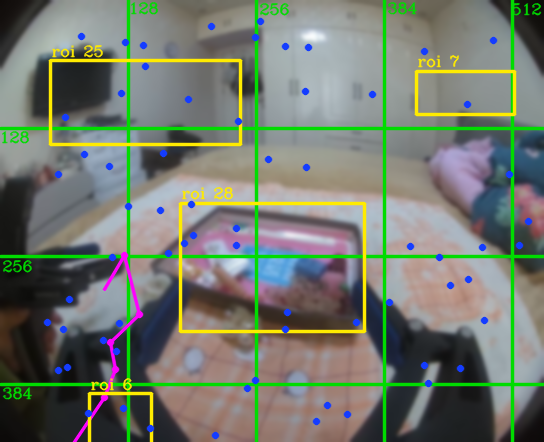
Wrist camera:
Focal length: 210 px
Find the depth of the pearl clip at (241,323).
0.21 meters
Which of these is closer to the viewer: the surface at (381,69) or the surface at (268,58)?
the surface at (381,69)
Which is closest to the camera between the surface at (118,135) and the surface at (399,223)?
the surface at (399,223)
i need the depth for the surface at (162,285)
0.25 meters
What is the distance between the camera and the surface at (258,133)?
3.07 meters
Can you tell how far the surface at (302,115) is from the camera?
2.36 meters
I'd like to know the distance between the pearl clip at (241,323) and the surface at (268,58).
2.91 meters
